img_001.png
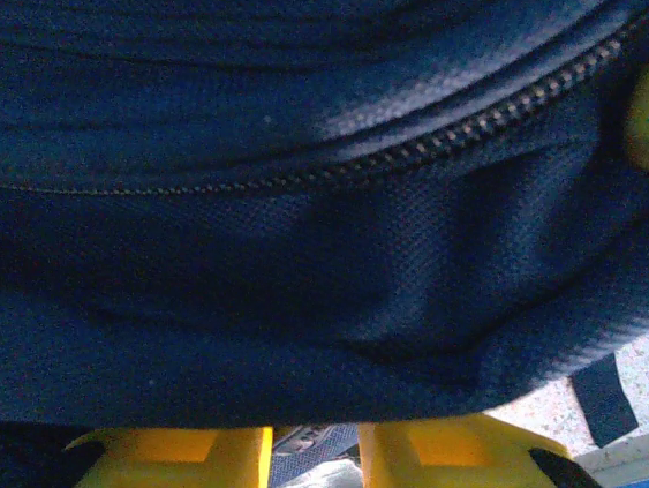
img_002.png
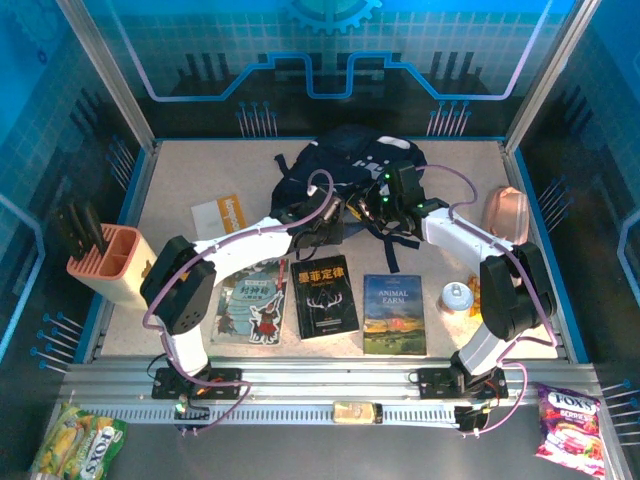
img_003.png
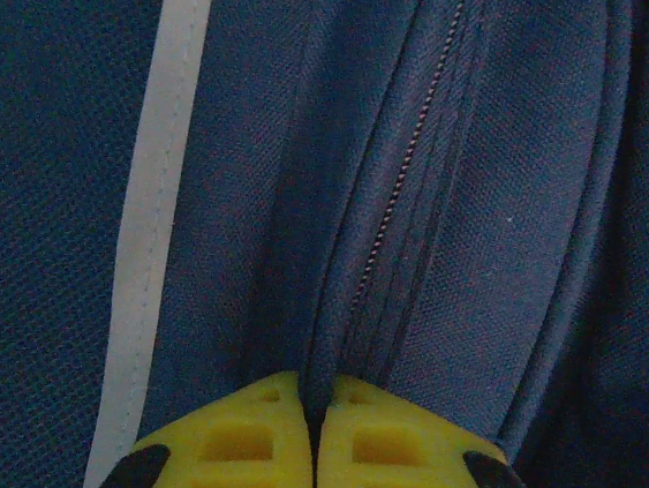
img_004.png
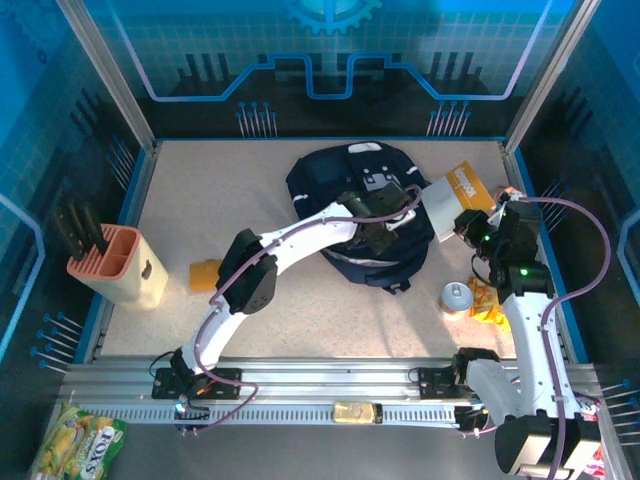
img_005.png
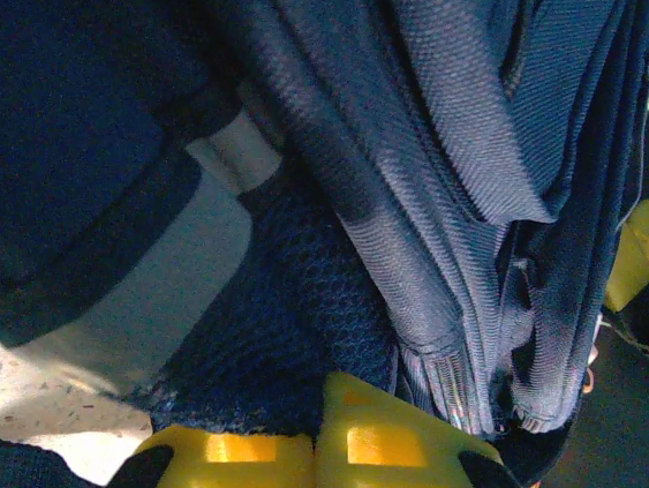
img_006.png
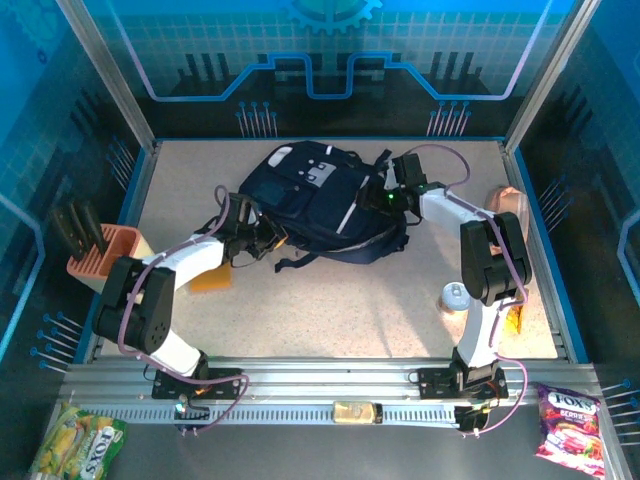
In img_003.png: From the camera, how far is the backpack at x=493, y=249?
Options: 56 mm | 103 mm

103 mm

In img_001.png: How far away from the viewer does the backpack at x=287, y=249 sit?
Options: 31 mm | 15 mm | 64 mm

64 mm

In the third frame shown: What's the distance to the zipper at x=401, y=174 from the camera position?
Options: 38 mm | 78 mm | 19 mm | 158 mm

78 mm

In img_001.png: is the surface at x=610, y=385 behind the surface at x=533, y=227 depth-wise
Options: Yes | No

Yes

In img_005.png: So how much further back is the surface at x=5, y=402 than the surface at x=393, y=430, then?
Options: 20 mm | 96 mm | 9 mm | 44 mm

44 mm

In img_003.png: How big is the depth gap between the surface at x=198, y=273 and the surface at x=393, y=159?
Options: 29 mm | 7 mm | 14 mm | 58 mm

29 mm

